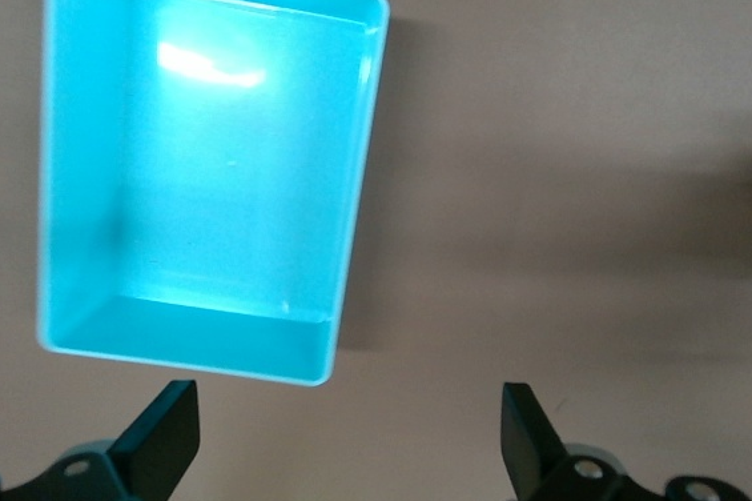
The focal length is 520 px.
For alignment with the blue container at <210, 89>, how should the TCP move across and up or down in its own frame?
Left 15.0 cm / up 15.2 cm.
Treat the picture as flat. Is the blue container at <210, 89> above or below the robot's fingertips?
Above.
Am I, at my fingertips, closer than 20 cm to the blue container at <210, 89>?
No.
